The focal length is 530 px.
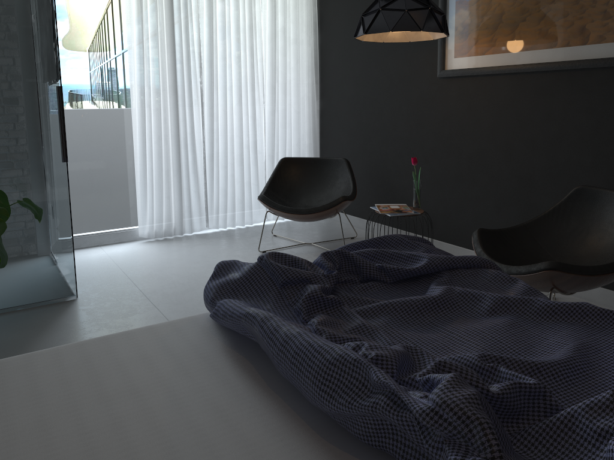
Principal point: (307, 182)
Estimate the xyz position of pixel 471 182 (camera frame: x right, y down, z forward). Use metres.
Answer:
(1.17, 0.00, 3.75)

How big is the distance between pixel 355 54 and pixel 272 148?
1.17 meters

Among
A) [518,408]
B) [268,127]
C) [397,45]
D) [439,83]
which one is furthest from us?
[268,127]

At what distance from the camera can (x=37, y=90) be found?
2.96 metres

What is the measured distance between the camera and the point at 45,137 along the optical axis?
3.01 m

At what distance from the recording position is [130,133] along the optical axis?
14.7 feet

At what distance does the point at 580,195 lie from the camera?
2.94 m

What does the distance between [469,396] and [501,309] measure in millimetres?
768

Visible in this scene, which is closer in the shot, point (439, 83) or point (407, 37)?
point (407, 37)

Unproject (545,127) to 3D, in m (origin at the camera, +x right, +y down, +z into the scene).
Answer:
(1.46, -0.34, 3.23)

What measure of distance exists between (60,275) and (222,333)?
1885 mm

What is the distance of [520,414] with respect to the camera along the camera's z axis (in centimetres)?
112

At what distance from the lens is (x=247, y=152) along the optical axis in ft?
16.2

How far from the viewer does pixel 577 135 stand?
3061mm

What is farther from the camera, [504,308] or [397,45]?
[397,45]

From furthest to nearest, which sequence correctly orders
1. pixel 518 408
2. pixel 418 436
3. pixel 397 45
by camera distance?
1. pixel 397 45
2. pixel 518 408
3. pixel 418 436

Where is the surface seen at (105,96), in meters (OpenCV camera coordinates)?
(-1.65, -0.71, 4.34)

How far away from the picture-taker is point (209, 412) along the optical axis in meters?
1.25

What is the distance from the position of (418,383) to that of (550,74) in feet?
8.79

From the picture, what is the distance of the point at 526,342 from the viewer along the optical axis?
4.61 ft

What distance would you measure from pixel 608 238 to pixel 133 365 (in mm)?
2405

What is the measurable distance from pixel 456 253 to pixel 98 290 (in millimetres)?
2498

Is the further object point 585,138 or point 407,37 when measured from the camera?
point 407,37
